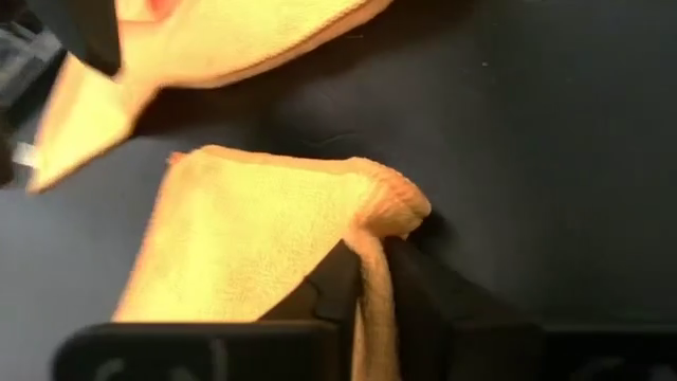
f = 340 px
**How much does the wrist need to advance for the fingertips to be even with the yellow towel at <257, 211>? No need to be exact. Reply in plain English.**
4cm.

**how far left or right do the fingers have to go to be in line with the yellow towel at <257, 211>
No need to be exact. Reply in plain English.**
Looks like 5cm left.

